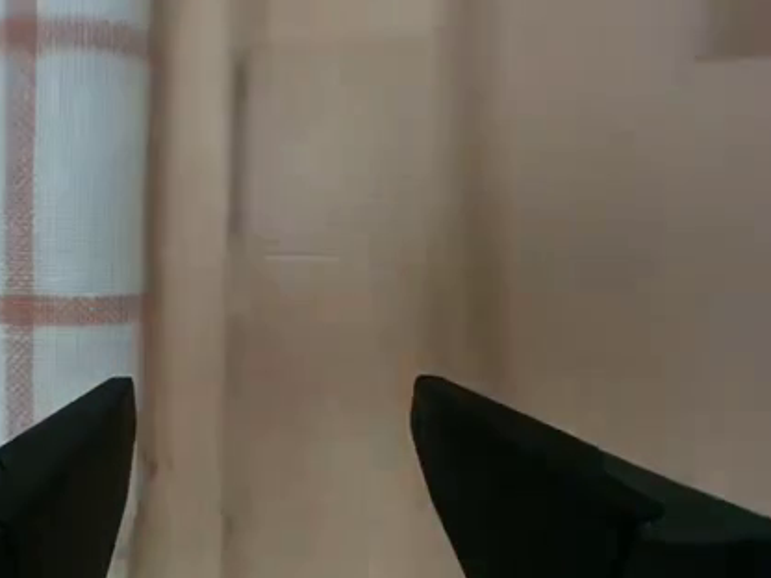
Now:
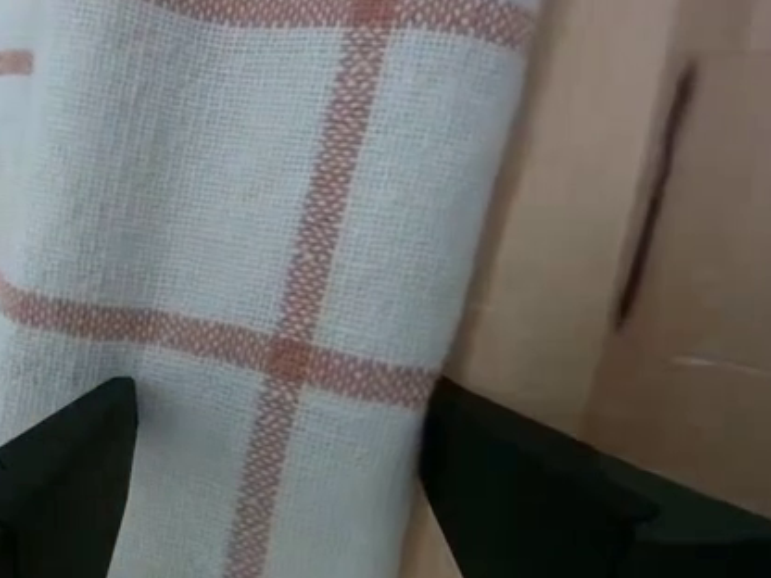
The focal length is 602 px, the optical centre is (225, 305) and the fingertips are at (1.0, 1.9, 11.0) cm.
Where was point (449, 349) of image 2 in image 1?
[143, 276]
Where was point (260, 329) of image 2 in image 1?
out of view
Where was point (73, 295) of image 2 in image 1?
out of view
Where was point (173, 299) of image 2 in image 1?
out of view
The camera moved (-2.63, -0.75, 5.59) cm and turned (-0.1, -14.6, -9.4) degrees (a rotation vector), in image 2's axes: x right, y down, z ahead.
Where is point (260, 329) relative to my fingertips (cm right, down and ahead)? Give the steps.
Match in image 1: out of view, so can't triangulate
Depth by eye: about 10.3 cm
Right of the camera = (x - centre x) * depth / focal length = (260 - 225) * 10.3 / 602 = 0.6 cm
Down from the camera = (y - centre y) * depth / focal length = (329 - 305) * 10.3 / 602 = 0.4 cm
Offset = (right, down, depth) - fingertips = (0.6, 0.4, 10.3) - (1.0, 1.9, 11.0) = (-0.4, -1.5, -0.7) cm
Between the fingers? maybe
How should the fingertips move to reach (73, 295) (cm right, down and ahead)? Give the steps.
Match in image 1: out of view, so can't triangulate
Depth by eye: about 11.1 cm
Right of the camera = (x - centre x) * depth / focal length = (73 - 225) * 11.1 / 602 = -2.8 cm
Down from the camera = (y - centre y) * depth / focal length = (295 - 305) * 11.1 / 602 = -0.2 cm
Offset = (right, down, depth) - fingertips = (-2.8, -0.2, 11.1) - (1.0, 1.9, 11.0) = (-3.8, -2.1, 0.1) cm
Between the fingers? no
